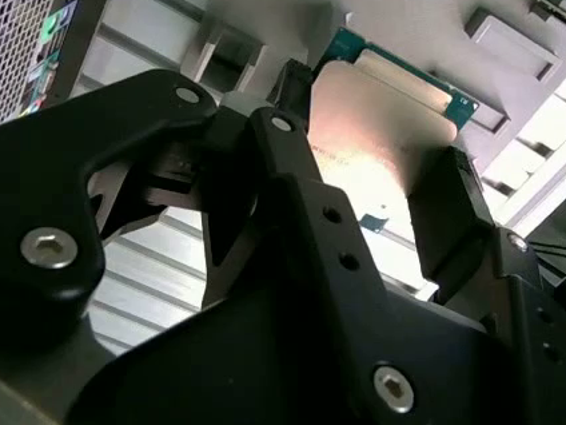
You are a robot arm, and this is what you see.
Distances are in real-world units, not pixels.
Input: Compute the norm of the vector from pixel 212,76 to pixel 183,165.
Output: ~22.0 centimetres
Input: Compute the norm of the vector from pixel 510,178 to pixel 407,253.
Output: ~10.1 centimetres
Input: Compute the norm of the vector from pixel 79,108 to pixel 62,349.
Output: ~4.3 centimetres
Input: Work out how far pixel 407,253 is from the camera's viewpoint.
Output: Pixel 407,253 sits about 42.7 centimetres away.
